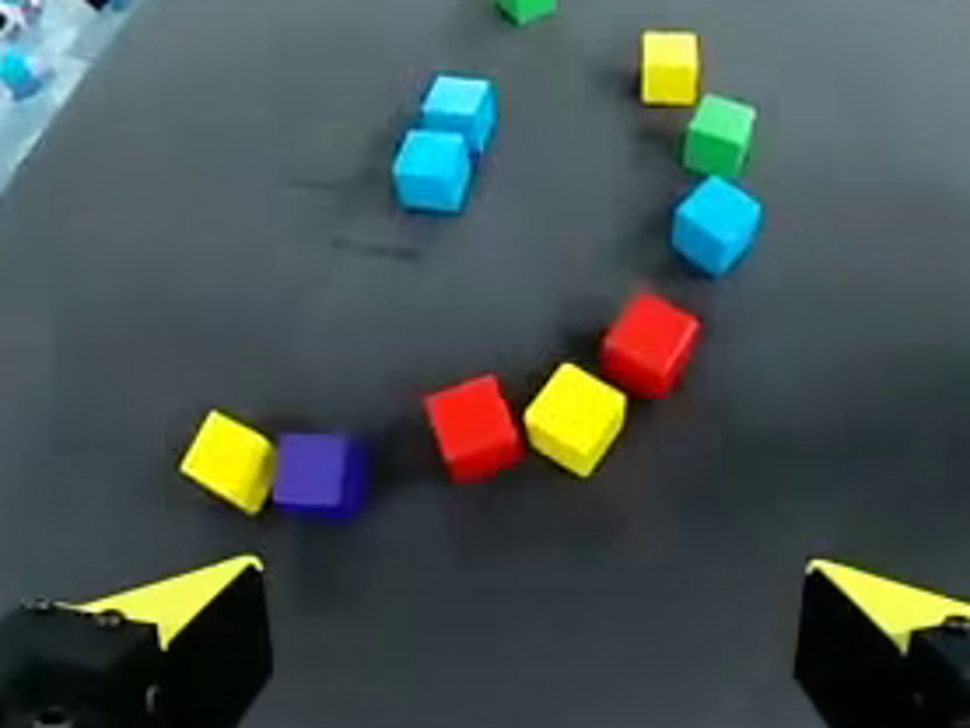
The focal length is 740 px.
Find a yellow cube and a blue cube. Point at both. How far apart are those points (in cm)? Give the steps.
Yellow cube: at (579, 411), depth ~ 29.0 cm
Blue cube: at (719, 218), depth ~ 33.4 cm
Difference in the image plane ~ 10.7 cm
Depth difference = 33.4 - 29.0 = 4.4 cm
Total distance = sqrt(difference in the image plane**2 + depth difference**2) = sqrt(10.7**2 + 4.4**2) = 11.6 cm
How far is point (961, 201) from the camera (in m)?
0.368
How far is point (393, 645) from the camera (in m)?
0.273
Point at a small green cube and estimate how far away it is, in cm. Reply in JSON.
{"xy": [719, 131], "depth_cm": 36.2}
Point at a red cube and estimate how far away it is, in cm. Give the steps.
Pixel: (477, 435)
Edges: (457, 385), (492, 472)
Size in pixels = sqrt((492 - 457)**2 + (472 - 385)**2) = 94 px
Physical size ~ 3.9 cm
Distance from the camera = focal length * physical size / size in pixels = 740 * 3.9 / 94 = 30.7 cm
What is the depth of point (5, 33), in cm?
118.6
